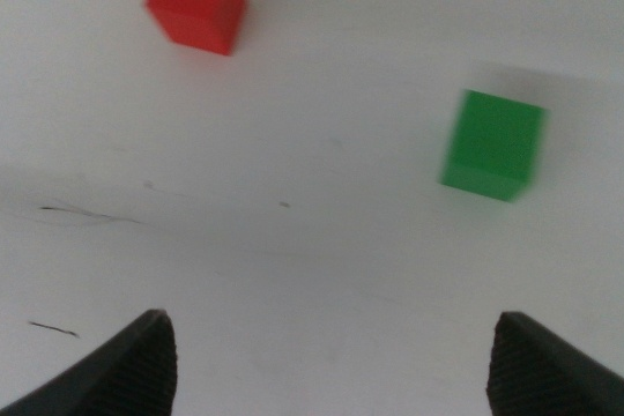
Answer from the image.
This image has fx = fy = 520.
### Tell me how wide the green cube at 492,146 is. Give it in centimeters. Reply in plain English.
The true width of the green cube at 492,146 is 4.9 cm.

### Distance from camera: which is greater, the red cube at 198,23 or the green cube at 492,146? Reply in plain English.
Of the red cube at 198,23 and the green cube at 492,146, the one farther from the camera is the red cube.

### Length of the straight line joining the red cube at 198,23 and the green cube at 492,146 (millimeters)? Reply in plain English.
In the real scene, the red cube at 198,23 and the green cube at 492,146 are separated by 215 mm, point to point.

